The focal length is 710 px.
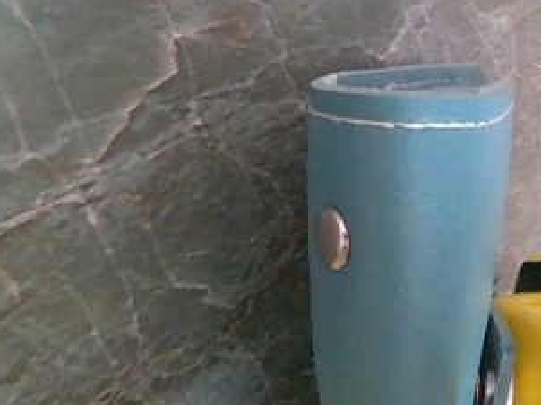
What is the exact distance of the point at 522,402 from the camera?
112 millimetres

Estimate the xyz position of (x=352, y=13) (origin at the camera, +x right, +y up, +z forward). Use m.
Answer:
(0.013, 0.030, 0.111)

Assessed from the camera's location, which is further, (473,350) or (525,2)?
(525,2)

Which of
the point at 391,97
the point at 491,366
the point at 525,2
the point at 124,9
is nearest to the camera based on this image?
the point at 391,97

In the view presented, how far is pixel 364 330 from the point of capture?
74 millimetres

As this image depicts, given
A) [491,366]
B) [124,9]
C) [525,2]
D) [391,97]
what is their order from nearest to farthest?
[391,97] < [124,9] < [491,366] < [525,2]

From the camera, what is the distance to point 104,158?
0.091 metres

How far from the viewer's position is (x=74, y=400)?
0.097m

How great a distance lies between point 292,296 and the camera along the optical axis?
4.65 inches

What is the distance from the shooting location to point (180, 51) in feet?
0.309

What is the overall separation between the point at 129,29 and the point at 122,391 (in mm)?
49

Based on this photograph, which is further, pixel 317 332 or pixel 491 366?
pixel 491 366

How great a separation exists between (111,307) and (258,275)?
0.024m

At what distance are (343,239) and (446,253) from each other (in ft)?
0.035

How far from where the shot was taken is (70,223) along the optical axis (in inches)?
3.57

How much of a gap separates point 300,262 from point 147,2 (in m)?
0.049

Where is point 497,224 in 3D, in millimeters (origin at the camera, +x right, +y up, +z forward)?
(26, -3, 78)

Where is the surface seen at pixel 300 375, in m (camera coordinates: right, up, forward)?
(0.005, -0.030, 0.124)

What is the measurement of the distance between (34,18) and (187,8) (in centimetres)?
2.0

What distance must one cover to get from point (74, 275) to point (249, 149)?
30 mm

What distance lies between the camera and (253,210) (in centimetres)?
10.9

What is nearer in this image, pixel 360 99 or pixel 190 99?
pixel 360 99

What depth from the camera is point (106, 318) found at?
97 millimetres
